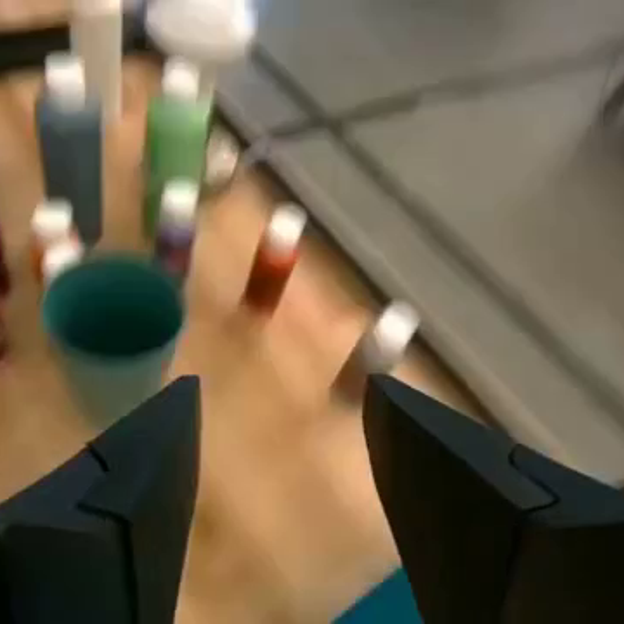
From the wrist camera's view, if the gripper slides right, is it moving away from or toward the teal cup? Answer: away from
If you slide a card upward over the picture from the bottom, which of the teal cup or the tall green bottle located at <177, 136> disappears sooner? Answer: the teal cup
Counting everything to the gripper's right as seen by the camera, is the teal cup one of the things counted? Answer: no
